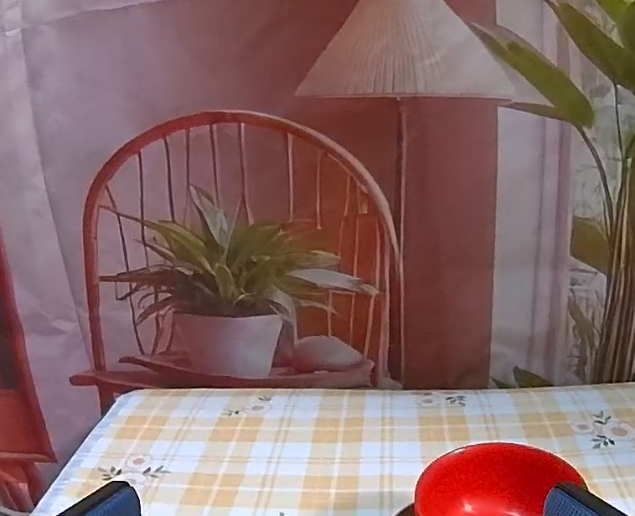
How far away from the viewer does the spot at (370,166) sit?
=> 726 mm from the camera.
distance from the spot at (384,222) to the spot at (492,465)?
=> Looks like 370 mm.
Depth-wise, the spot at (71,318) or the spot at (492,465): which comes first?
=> the spot at (492,465)
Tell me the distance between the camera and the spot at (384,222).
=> It's 744 mm away.
